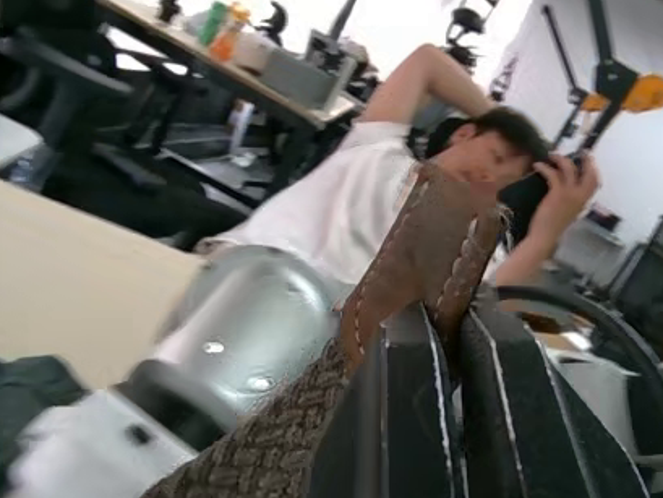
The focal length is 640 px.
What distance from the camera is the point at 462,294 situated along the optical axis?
98mm

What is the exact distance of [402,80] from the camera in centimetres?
142.3

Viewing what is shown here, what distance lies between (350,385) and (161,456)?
14.2cm

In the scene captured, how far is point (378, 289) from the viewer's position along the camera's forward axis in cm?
11.1

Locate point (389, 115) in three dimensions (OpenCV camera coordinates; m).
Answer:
(0.130, -0.288, 1.407)

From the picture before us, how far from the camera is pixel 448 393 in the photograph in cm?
7.1

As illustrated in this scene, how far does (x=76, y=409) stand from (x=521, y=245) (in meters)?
0.86

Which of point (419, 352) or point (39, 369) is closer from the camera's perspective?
point (419, 352)

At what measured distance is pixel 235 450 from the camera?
4.49 inches

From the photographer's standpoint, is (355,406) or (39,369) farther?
(39,369)

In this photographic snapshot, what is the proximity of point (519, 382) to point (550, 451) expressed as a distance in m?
0.01

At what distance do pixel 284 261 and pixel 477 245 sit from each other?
150 mm

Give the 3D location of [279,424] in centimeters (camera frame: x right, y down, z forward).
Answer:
(-0.9, 3.0, 11.0)

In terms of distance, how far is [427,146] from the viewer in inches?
57.53

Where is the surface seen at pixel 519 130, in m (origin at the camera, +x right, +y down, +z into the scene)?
(0.389, -0.244, 1.302)

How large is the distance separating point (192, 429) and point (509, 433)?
0.16m

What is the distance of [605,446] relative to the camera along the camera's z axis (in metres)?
0.07

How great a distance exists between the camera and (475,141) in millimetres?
1345

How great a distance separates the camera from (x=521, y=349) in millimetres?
77

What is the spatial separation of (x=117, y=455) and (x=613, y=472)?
0.17 m
